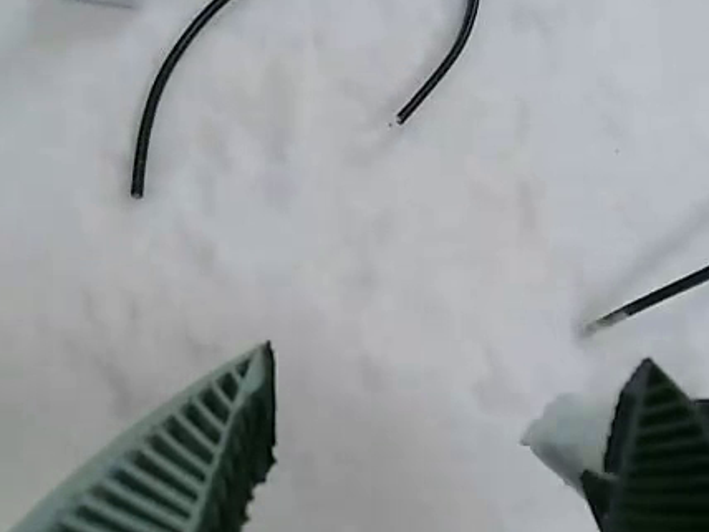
| dist the surface at (239, 207) to the surface at (14, 73) | 8.8 cm |
| 3D dist the surface at (194, 43) to the surface at (237, 244) | 7.1 cm |
| depth at the surface at (159, 179) | 23.5 cm |
| the surface at (239, 207) range from camera | 23.4 cm |
| the surface at (194, 43) distance from lens | 24.7 cm |
| distance from camera to the surface at (183, 340) | 22.4 cm |
